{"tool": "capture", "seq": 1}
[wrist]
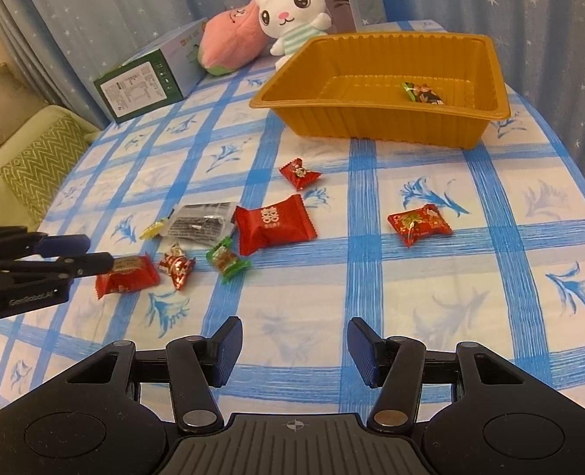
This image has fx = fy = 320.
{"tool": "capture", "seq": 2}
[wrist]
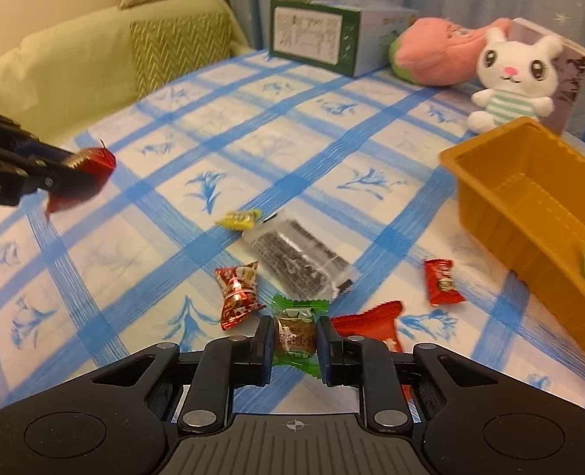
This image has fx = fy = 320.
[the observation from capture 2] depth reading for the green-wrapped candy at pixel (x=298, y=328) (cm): 13.6
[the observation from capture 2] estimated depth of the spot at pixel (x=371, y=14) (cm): 44.9
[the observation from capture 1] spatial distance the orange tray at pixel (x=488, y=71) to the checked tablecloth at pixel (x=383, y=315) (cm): 30.3
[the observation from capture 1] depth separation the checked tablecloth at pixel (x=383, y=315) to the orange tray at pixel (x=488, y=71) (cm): 6.9
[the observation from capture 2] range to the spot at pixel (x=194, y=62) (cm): 109.9
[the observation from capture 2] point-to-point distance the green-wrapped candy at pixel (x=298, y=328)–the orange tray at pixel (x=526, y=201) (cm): 32.3
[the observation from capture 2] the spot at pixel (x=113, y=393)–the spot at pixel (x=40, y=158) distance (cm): 16.6
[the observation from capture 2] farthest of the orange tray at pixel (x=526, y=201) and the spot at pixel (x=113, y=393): orange tray at pixel (x=526, y=201)
